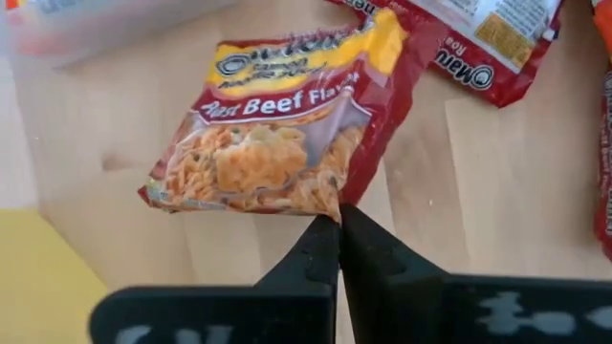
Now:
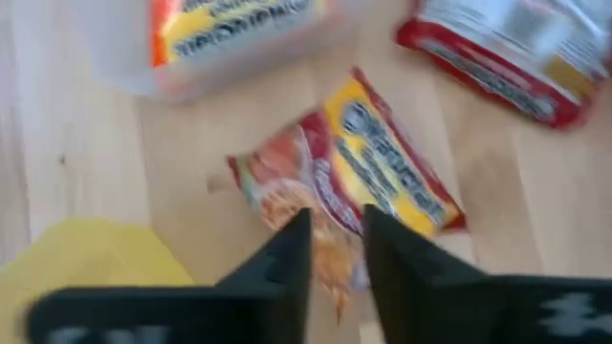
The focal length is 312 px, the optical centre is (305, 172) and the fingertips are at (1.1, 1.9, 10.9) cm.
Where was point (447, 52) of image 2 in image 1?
[369, 5]
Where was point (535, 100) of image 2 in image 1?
[471, 68]
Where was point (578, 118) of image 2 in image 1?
[517, 90]
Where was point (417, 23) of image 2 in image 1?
out of view
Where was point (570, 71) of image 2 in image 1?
[511, 35]
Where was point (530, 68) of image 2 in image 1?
[466, 30]
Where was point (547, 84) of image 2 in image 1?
[484, 50]
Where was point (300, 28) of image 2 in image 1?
out of view
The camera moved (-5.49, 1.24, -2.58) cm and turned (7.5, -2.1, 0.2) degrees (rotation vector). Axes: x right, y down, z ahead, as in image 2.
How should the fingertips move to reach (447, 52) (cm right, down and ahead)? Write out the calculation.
Match in image 1: (369, 5)
Lens distortion: small
With the camera's turn undone = (369, 5) rotated by (-7.5, 2.1, -0.2) degrees = (376, 53)
Disparity in x = 376 - 447 = -71 px
Pixels from centre = 376 - 305 = 71 px
Depth = (focal length * move right - pixels from centre * move ahead) / disparity = (312 * (-5.49) - 71 * (-2.58)) / (-71) = (-1712.88 - (-183.18)) / (-71) = -1529.7 / (-71) = 21.5 cm
Right of the camera: about 9.9 cm
Down from the camera: about -8.4 cm
Offset = (right, down, depth) - fingertips = (9.9, -8.4, 21.5) - (1.1, 1.9, 10.9) = (8.8, -10.3, 10.6) cm
Would the fingertips close on that exact spot? no
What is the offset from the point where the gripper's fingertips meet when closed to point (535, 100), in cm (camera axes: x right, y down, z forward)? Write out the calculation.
Match in image 1: (471, 68)
Lens distortion: small
With the camera's turn undone = (471, 68) rotated by (-7.5, 2.1, -0.2) degrees = (480, 110)
Disparity in x = 480 - 535 = -55 px
Pixels from centre = 480 - 305 = 175 px
Depth = (focal length * move right - pixels from centre * move ahead) / disparity = (312 * (-5.49) - 175 * (-2.58)) / (-55) = (-1712.88 - (-451.5)) / (-55) = -1261.38 / (-55) = 22.9 cm
Right of the camera: about 17.2 cm
Down from the camera: about -5.4 cm
Offset = (right, down, depth) - fingertips = (17.2, -5.4, 22.9) - (1.1, 1.9, 10.9) = (16.1, -7.3, 12.0) cm
Would the fingertips close on that exact spot? no
